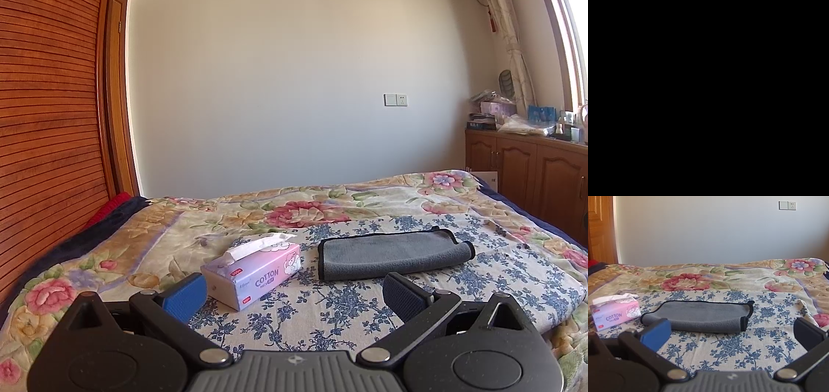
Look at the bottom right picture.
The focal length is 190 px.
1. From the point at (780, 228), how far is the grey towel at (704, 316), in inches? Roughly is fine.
roughly 57 in
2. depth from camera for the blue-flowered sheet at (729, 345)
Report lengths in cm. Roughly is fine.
41 cm.
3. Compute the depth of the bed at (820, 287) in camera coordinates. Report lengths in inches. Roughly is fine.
Roughly 28 in from the viewpoint.
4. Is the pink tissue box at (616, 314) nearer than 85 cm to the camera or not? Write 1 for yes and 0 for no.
1
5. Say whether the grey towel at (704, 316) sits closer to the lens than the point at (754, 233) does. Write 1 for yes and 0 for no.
1
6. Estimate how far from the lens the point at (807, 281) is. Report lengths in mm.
The depth is 790 mm.
